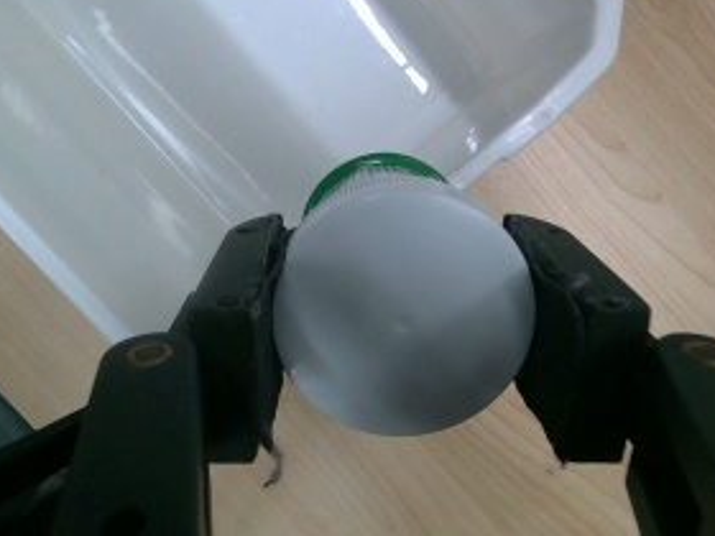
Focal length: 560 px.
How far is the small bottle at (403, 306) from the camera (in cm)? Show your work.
Physical span ≈ 4.0 cm
Endpoints: (287, 252), (523, 362)
Span in pixels = √((523 - 287)² + (362 - 252)²) = 260 px
Depth = focal length × physical span / span in pixels = 560 × 4.0 / 260 = 8.6 cm
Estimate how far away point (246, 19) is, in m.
0.27
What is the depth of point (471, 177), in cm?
15.9
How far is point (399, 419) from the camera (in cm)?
8.7
